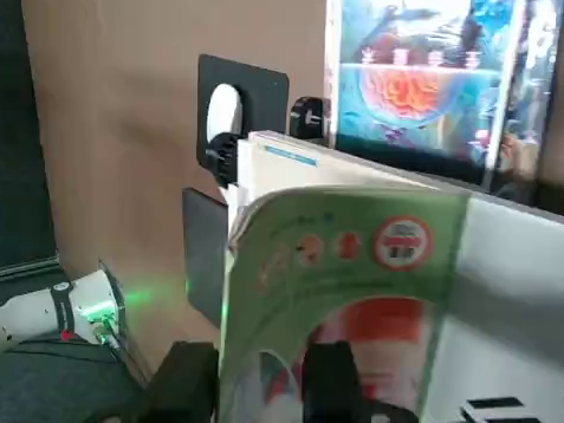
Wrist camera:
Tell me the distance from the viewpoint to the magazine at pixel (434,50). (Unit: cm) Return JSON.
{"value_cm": 33.6}
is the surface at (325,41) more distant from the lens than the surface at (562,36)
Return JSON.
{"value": true}
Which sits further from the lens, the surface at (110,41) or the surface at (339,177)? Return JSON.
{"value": "surface at (110,41)"}
